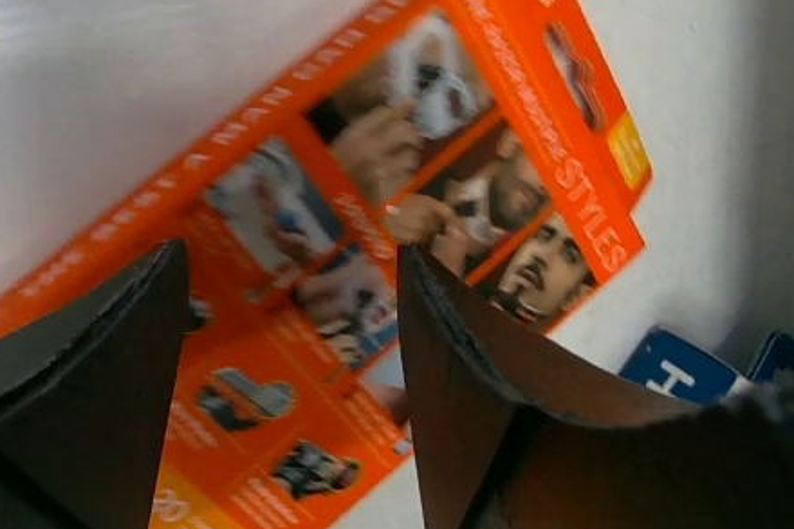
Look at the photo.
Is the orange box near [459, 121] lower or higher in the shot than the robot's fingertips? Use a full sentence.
In the shot, the orange box near [459, 121] appears higher than the robot's fingertips.
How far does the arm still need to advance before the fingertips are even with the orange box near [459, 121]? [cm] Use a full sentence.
The fingertips would draw even with the orange box near [459, 121] after a forward move of 3.5 cm.
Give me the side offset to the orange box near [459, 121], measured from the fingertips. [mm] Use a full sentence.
Centering the tool tip on the orange box near [459, 121] calls for a sideways translation of 38 mm right.
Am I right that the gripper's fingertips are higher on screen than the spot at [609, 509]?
Yes.
